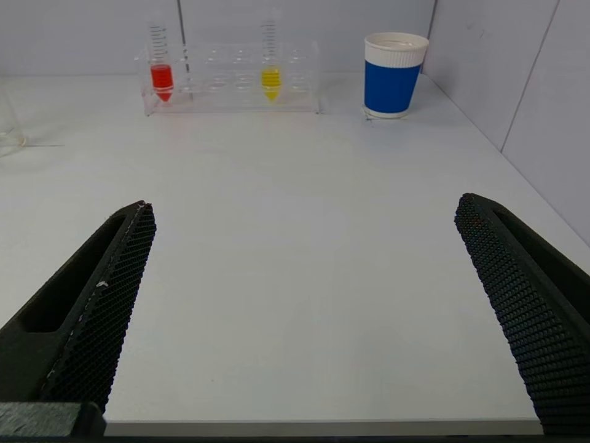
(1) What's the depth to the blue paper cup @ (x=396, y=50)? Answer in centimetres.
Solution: The blue paper cup @ (x=396, y=50) has a depth from the camera of 45.8 centimetres.
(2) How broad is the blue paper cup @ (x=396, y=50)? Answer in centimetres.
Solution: To grasp the blue paper cup @ (x=396, y=50), the gripper must open about 6.2 centimetres.
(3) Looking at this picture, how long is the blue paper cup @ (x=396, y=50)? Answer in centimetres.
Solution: At its longest, the blue paper cup @ (x=396, y=50) measures roughly 11.0 centimetres.
